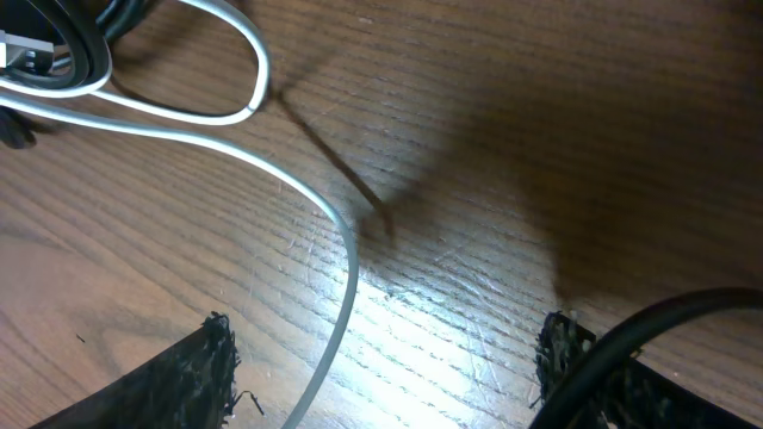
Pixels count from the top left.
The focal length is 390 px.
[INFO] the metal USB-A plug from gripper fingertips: 17.3 cm
